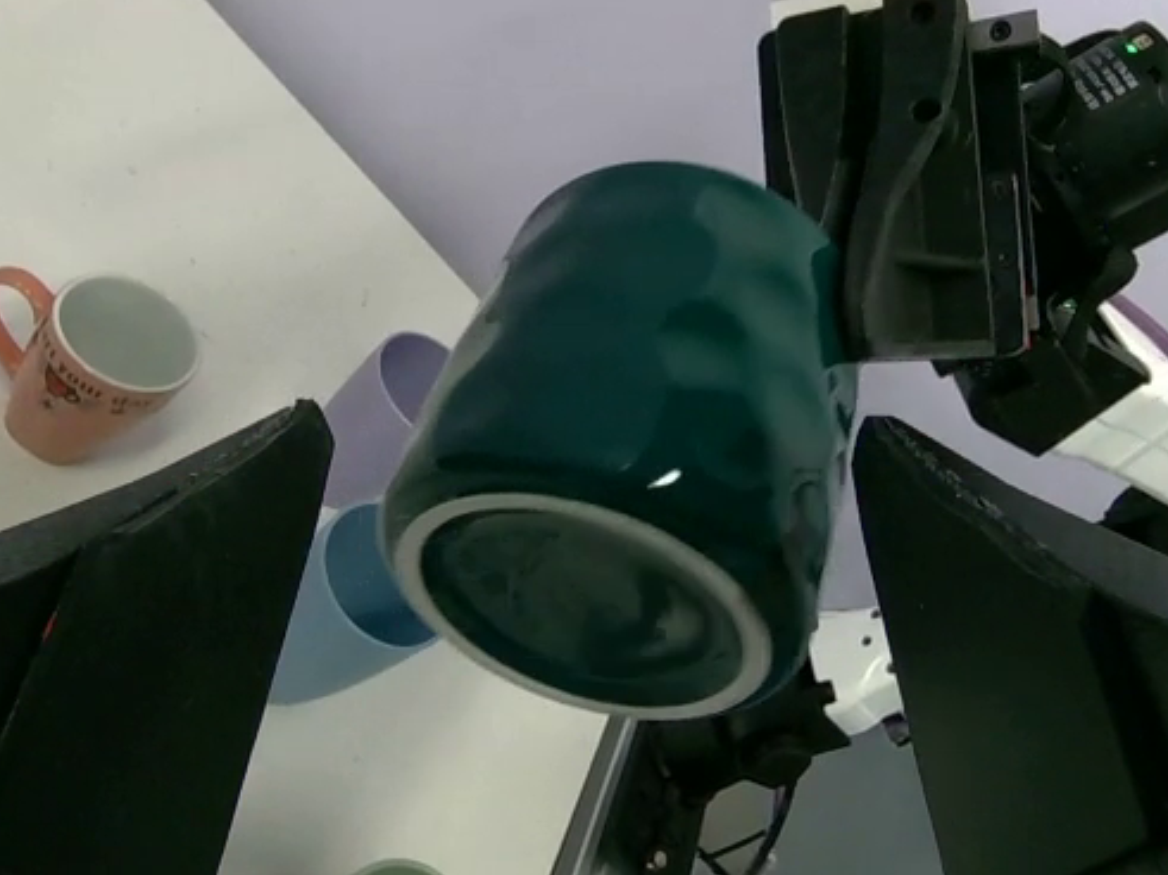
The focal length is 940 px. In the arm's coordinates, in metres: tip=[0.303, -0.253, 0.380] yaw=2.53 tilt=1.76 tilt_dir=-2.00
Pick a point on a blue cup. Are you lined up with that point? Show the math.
Blue cup: pixel (329, 657)
Going straight down, the gripper lands at: (587, 430)
Gap right in the image ≈ 0.091 m, ignoring height (the point only appears left of the landing spot because of the viewpoint)
Gap up in the image ≈ 0.149 m, ignoring height (the point only appears below the landing spot because of the viewpoint)
Image right, in the arm's axes = (cos(yaw), sin(yaw)) = (cos(2.53), sin(2.53)) = (-0.819, 0.574)
Image up, in the arm's axes = (-sin(yaw), cos(yaw)) = (-0.574, -0.819)
Move = gap right × image right + gap up × image up = 0.091 × (-0.819, 0.574) + 0.149 × (-0.574, -0.819) = (-0.160, -0.070) m
Goal = tip + move = (0.303, -0.253) + (-0.160, -0.070) = (0.143, -0.323) m
Length of the move = √((-0.160)² + (-0.070)²) = 0.175 m
Lined up (within 0.02 m)? 0.175 ≥ 0.02, so no
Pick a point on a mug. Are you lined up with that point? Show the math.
Mug: pixel (112, 350)
Going straight down, the gripper lands at: (587, 430)
Gap right in the image ≈ -0.064 m
Gap up in the image ≈ 0.263 m
Image right, in the arm's axes = (cos(yaw), sin(yaw)) = (cos(2.53), sin(2.53)) = (-0.819, 0.574)
Image up, in the arm's axes = (-sin(yaw), cos(yaw)) = (-0.574, -0.819)
Move = gap right × image right + gap up × image up = -0.064 × (-0.819, 0.574) + 0.263 × (-0.574, -0.819) = (-0.099, -0.252) m
Goal = tip + move = (0.303, -0.253) + (-0.099, -0.252) = (0.204, -0.505) m
Length of the move = √((-0.099)² + (-0.252)²) = 0.271 m
Lined up (within 0.02 m)? 0.271 ≥ 0.02, so no
